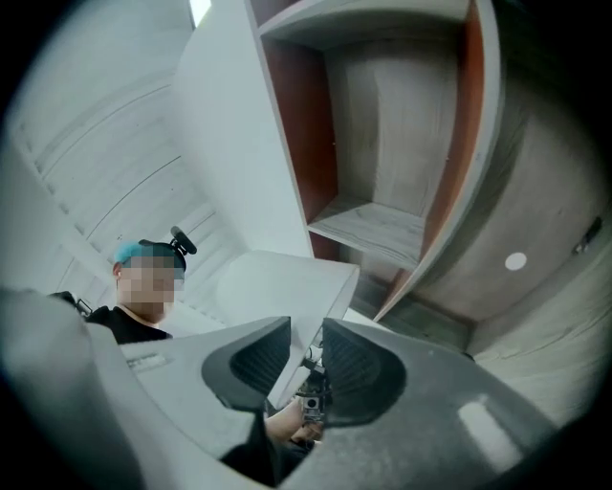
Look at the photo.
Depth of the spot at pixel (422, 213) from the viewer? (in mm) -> 230 mm.
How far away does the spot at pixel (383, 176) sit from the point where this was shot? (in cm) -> 23.7 cm.
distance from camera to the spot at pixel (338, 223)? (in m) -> 0.265 m.
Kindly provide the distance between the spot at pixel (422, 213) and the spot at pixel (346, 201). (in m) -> 0.156 m.
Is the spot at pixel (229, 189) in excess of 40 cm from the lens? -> Yep.
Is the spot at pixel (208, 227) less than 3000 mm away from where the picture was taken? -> Yep.
